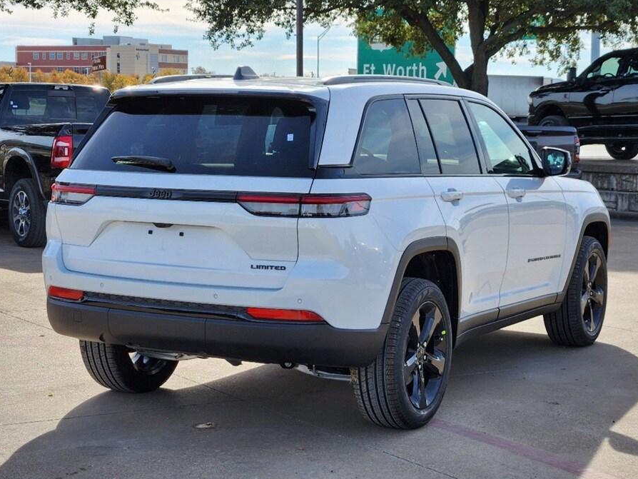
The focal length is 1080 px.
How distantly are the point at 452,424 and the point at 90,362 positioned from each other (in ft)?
6.63

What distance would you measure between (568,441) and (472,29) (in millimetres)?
22068

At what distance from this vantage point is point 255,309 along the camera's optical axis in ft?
16.1

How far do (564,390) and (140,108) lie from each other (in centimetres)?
299

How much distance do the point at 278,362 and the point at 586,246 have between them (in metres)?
3.31

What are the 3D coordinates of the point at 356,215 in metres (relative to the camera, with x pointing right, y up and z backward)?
(0.17, 0.11, -4.91)

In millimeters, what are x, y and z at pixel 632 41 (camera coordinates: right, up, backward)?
(7737, 4876, -26548)

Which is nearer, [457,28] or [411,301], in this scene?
[411,301]

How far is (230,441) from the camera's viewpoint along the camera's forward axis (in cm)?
525

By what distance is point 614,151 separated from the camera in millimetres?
23611

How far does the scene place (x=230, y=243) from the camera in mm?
4945

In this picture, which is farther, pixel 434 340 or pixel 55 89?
pixel 55 89

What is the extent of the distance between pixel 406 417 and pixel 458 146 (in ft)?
5.49

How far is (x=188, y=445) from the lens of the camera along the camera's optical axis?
5165 mm

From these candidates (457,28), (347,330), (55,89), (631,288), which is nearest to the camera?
(347,330)

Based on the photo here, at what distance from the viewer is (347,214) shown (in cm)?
488

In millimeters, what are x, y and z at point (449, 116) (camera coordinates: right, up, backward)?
(743, 704, -6138)

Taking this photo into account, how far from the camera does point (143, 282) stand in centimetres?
510

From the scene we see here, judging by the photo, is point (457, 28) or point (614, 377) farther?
point (457, 28)

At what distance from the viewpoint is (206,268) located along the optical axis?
16.3 ft

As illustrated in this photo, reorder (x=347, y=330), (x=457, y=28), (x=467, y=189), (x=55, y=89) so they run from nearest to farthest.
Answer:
(x=347, y=330), (x=467, y=189), (x=55, y=89), (x=457, y=28)

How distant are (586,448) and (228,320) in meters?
1.86

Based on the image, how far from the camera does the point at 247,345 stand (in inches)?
193
